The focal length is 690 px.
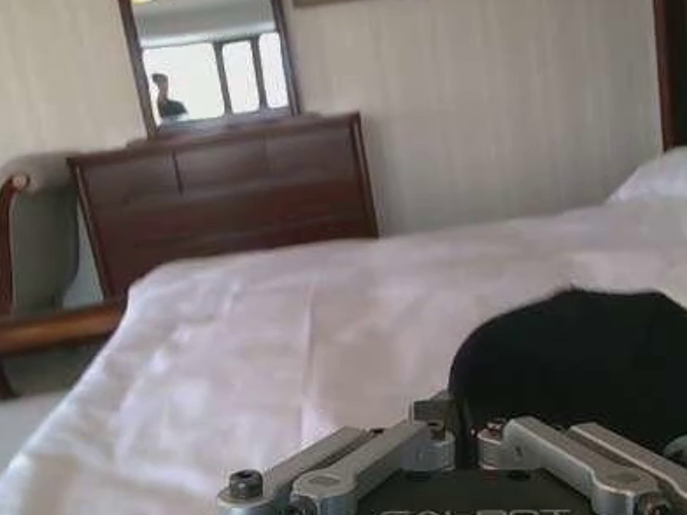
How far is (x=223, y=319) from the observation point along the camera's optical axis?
38.68 inches

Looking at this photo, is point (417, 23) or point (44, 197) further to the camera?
point (417, 23)

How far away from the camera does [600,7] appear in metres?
3.237

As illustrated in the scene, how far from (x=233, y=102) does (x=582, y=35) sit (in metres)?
1.701

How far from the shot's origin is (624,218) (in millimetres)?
1263

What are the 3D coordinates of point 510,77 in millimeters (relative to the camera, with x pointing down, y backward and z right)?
(-872, -3279, 812)

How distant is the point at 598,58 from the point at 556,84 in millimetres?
249

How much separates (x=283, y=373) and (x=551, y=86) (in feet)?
9.695

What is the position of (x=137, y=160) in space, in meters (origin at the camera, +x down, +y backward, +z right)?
(-0.380, -2.787, -0.796)

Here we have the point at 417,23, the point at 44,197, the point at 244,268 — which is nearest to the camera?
the point at 244,268

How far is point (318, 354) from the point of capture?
75.0 cm

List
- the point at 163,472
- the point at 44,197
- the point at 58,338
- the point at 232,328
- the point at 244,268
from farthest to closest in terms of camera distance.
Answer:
the point at 44,197 → the point at 58,338 → the point at 244,268 → the point at 232,328 → the point at 163,472

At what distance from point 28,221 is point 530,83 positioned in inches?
89.40

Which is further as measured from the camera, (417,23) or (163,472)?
(417,23)

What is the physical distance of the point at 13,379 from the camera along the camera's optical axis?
284.8cm

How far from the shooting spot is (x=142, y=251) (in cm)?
285.2

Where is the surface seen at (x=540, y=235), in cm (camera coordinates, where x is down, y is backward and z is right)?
(-3.9, -120.8, 35.3)

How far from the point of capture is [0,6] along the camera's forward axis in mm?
3100

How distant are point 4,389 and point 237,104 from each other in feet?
4.946

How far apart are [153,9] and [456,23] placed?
136.3cm

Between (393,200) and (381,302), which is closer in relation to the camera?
(381,302)

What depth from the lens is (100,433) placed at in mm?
707

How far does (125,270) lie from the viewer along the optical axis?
2.867 meters
